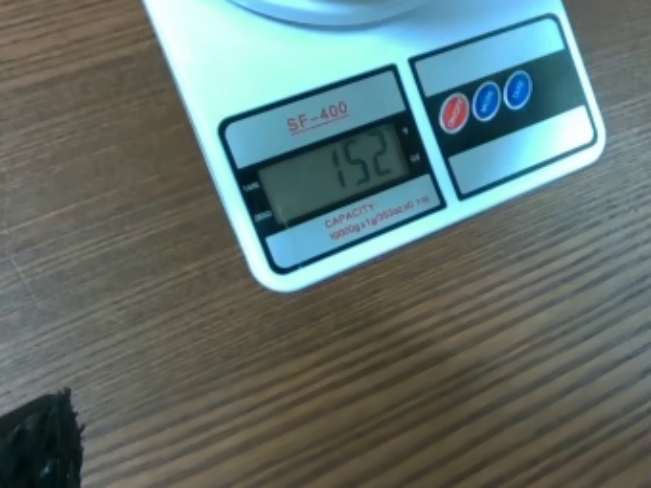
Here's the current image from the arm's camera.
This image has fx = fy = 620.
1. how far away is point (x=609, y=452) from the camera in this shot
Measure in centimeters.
Approx. 24.1 centimeters
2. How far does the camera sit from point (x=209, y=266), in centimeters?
Approx. 22.3 centimeters
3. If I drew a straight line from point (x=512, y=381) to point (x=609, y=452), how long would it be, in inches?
Approx. 2.0 inches
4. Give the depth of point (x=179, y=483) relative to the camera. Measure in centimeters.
Approx. 21.4 centimeters
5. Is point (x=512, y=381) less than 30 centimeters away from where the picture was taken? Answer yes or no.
Yes
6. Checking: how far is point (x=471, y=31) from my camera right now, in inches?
Approx. 8.9 inches
